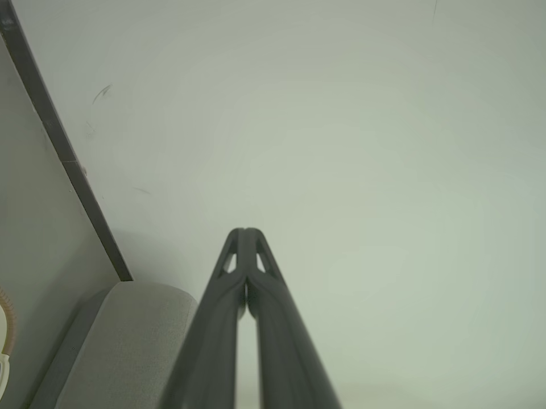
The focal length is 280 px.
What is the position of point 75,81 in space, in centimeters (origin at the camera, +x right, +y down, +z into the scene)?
(-44.8, -28.2, 59.5)

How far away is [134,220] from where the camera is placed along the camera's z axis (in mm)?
737

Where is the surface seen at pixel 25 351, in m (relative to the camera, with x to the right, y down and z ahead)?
(-0.585, 0.348, 0.571)

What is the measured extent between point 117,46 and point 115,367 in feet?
2.32

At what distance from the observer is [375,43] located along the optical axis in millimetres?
495

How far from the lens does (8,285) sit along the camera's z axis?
0.54 meters

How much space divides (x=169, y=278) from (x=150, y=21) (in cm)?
66.0

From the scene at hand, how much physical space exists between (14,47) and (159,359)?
774 mm

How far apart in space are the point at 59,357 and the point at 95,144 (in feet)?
1.77

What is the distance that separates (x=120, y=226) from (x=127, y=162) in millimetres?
193

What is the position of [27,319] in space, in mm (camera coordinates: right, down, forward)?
(-581, 272, 578)

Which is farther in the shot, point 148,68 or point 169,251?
point 169,251

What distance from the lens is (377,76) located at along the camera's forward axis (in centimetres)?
52.1

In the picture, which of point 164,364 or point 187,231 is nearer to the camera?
point 164,364

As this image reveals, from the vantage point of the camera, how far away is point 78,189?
69.8 cm

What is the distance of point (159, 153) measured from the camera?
25.01 inches

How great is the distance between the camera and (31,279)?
1.952ft

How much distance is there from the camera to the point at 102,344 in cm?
62.1

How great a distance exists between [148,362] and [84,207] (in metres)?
0.44

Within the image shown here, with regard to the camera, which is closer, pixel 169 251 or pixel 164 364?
pixel 164 364

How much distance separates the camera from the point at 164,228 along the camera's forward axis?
73.2cm
